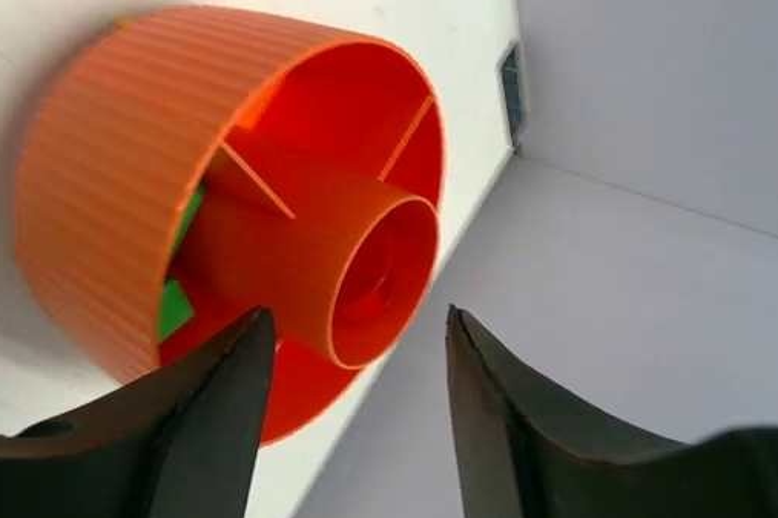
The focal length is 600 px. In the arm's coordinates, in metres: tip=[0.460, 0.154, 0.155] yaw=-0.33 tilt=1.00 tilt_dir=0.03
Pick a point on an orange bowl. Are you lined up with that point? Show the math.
Orange bowl: at (92, 198)
Where the gripper would land, going straight down: (47, 175)
Error right in the picture ≈ -0.018 m, ignoring height (the point only appears right of the landing spot because of the viewpoint)
Error up in the picture ≈ 0.018 m, ignoring height (the point only appears below the landing spot because of the viewpoint)
Picture right, in the arm's axes = (cos(yaw), sin(yaw)) = (cos(-0.33), sin(-0.33)) = (0.946, -0.324)
Picture up, in the arm's axes = (-sin(yaw), cos(yaw)) = (0.324, 0.946)
Move = error right × picture right + error up × picture up = -0.018 × (0.946, -0.324) + 0.018 × (0.324, 0.946) = (-0.011, 0.023) m
Goal = tip + move = (0.460, 0.154) + (-0.011, 0.023) = (0.449, 0.177) m
Distance to move = √((-0.011)² + 0.023²) = 0.025 m
Lined up (within 0.02 m)? 0.025 ≥ 0.02, so no
